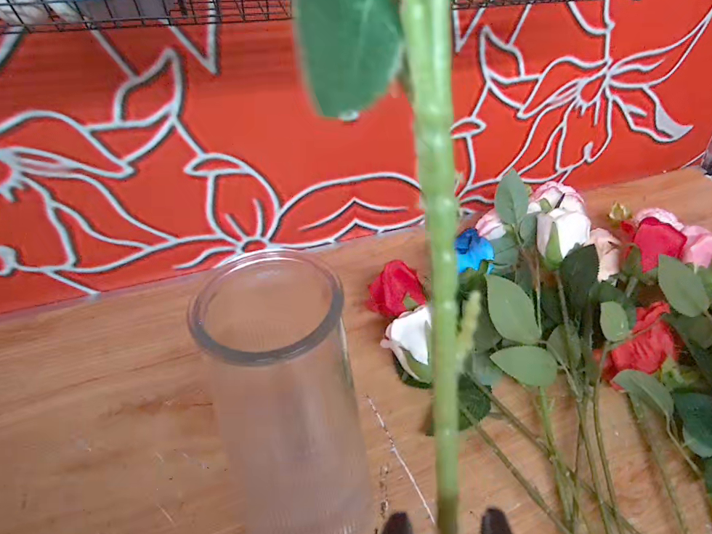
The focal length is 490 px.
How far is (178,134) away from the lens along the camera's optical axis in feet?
1.589

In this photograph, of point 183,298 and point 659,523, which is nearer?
point 659,523

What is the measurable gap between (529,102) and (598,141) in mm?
137

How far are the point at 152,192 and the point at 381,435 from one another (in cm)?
30.9

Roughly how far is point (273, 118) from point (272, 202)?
0.290ft

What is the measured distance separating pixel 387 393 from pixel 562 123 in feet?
1.276

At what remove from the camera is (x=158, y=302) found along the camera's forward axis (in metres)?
0.524

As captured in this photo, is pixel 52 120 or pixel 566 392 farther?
pixel 52 120

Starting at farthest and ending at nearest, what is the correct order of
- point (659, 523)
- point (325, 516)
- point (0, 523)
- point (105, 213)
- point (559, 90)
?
point (559, 90) → point (105, 213) → point (0, 523) → point (659, 523) → point (325, 516)

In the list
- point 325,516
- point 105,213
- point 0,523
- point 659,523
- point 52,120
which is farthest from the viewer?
point 105,213

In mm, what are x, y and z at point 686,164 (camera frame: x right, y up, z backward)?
(517, 150, -682)

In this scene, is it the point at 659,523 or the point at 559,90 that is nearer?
the point at 659,523

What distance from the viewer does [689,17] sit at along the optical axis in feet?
1.746

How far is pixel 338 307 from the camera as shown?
0.744 ft

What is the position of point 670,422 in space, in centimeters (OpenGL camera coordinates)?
(26.6, -12.3, -37.6)

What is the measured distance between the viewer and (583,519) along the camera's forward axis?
1.106ft

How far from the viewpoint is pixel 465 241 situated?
45.8 cm

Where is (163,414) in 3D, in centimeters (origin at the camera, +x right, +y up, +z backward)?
(-14.9, -11.1, -43.2)

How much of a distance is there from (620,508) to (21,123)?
55.1cm

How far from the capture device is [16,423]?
1.437 ft

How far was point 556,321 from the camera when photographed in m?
0.433

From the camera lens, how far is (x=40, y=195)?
48.9 cm

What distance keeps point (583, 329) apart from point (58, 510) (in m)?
0.423
